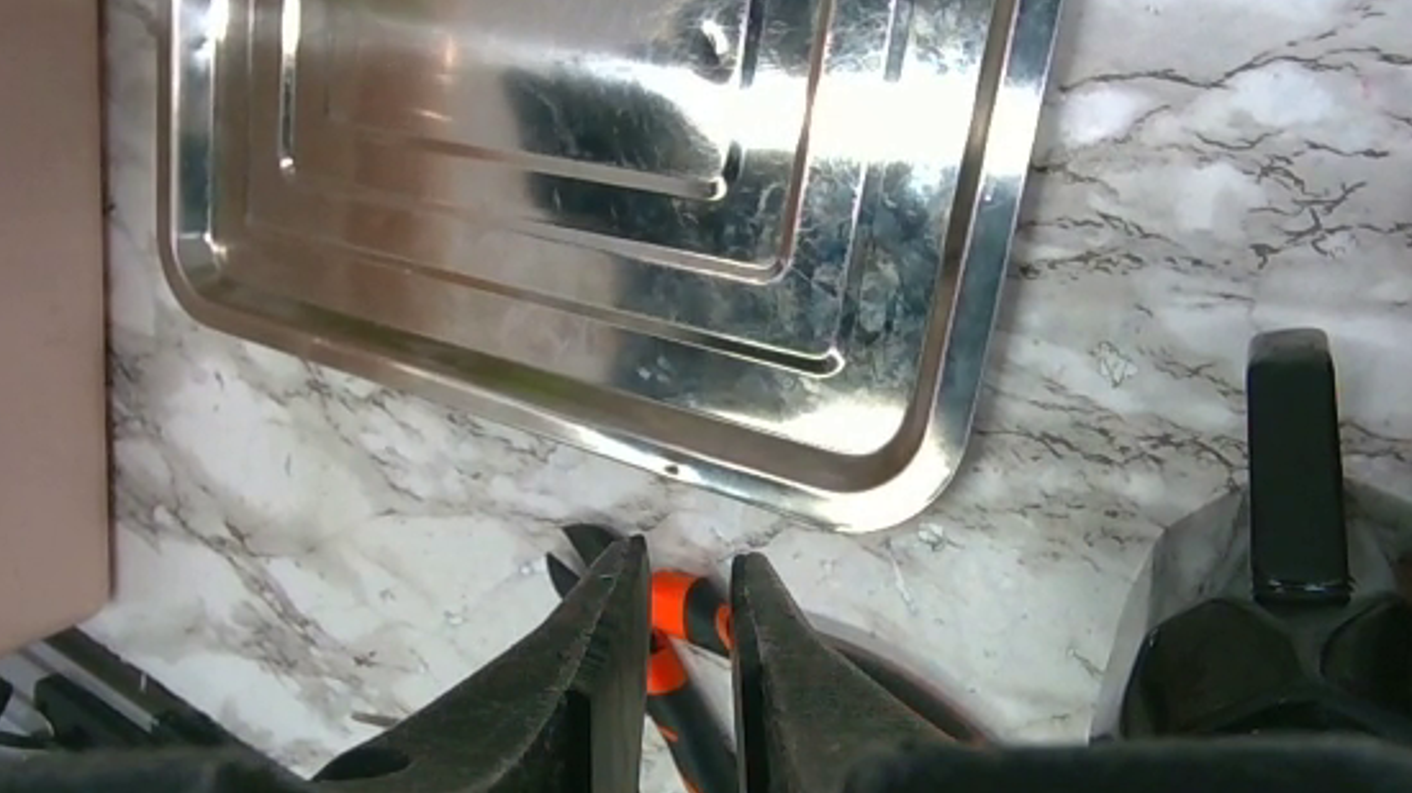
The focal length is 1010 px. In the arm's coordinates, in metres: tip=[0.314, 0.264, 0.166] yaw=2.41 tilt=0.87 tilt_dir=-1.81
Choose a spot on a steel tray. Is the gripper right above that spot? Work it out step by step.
Steel tray: pixel (648, 178)
Going straight down, the gripper lands at: (964, 451)
Error right in the image ≈ -0.101 m
Error up in the image ≈ 0.080 m
Image right, in the arm's axes = (cos(yaw), sin(yaw)) = (cos(2.41), sin(2.41)) = (-0.744, 0.668)
Image up, in the arm's axes = (-sin(yaw), cos(yaw)) = (-0.668, -0.744)
Move = error right × image right + error up × image up = -0.101 × (-0.744, 0.668) + 0.080 × (-0.668, -0.744) = (0.022, -0.127) m
New position = tip + move = (0.314, 0.264) + (0.022, -0.127) = (0.336, 0.137) m
Length of the move = √(0.022² + (-0.127)²) = 0.129 m
Lined up (within 0.02 m)? 0.129 ≥ 0.02, so no
